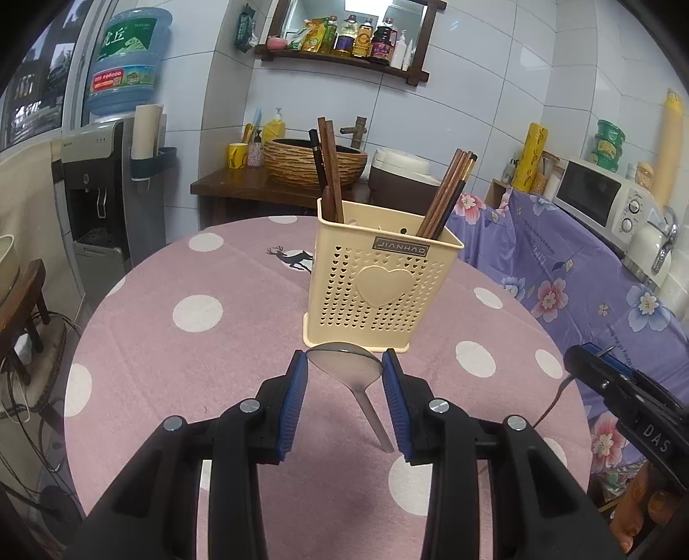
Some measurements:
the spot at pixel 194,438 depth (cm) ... 6.1
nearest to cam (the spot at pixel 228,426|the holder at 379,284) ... spot at pixel 228,426
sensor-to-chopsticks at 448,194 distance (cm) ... 27.2
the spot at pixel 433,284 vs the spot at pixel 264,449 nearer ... spot at pixel 264,449
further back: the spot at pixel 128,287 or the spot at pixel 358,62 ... spot at pixel 358,62
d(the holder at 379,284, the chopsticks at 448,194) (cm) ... 13.6
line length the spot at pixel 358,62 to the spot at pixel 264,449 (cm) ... 122.8
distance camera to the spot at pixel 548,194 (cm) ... 85.4
